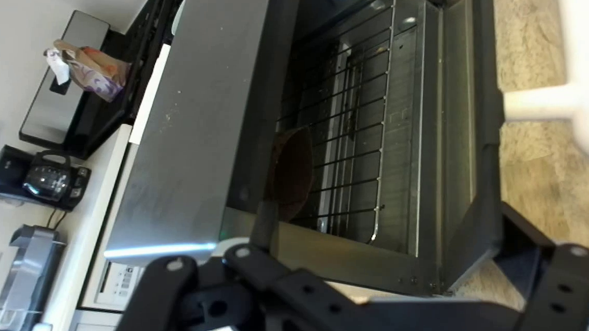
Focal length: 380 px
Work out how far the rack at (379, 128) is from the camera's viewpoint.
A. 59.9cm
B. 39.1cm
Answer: B
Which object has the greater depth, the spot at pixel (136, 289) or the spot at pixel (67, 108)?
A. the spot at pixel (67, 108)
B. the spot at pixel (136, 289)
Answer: A
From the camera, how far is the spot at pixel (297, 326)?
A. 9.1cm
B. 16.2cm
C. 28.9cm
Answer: A
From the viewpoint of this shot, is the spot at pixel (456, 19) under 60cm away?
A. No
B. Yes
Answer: B
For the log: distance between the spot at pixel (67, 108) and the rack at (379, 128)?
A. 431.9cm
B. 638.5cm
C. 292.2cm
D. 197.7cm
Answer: D
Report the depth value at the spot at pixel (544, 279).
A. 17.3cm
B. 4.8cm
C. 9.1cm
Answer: C
